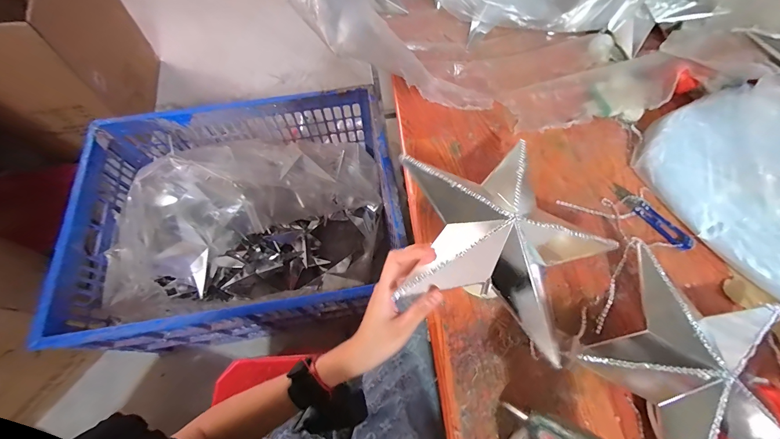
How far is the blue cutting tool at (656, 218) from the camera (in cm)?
46.1
